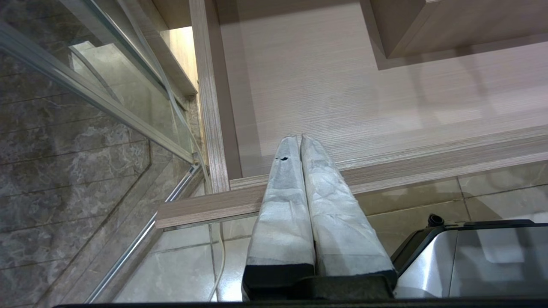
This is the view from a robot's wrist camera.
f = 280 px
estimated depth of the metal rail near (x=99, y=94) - 31 cm
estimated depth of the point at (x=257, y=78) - 43 cm
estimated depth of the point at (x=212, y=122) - 29 cm
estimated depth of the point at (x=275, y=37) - 44 cm
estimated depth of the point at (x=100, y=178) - 63 cm
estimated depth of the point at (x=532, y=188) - 66 cm
